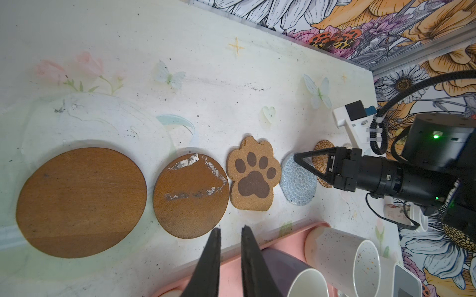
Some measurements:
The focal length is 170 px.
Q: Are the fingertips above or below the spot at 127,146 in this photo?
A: Below
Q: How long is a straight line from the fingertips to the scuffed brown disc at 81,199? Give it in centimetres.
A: 18.7 cm
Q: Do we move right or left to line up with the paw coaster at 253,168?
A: Right
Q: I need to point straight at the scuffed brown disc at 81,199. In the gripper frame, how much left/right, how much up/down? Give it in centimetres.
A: 16.5 cm to the left and 4.6 cm down
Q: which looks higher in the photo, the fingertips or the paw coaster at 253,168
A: The paw coaster at 253,168
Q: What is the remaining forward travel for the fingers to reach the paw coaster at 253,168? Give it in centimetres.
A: 18.7 cm
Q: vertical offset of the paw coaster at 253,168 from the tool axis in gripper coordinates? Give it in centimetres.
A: 8.5 cm down
